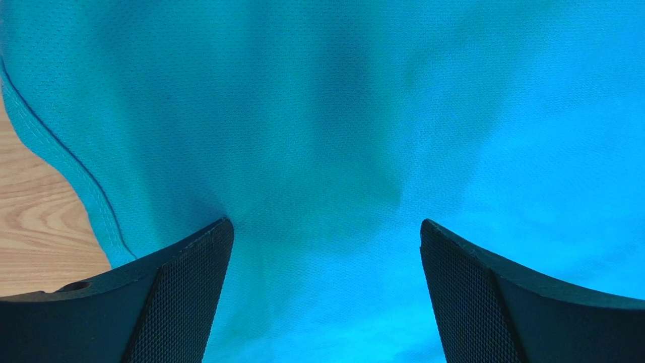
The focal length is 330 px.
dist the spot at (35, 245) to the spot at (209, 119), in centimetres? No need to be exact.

9 centimetres

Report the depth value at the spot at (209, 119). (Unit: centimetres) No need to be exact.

13 centimetres

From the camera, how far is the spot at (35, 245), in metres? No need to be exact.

0.14 metres

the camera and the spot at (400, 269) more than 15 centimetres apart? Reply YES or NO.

YES

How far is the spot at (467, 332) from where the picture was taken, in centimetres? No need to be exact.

10 centimetres

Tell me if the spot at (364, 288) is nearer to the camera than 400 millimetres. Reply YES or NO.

YES

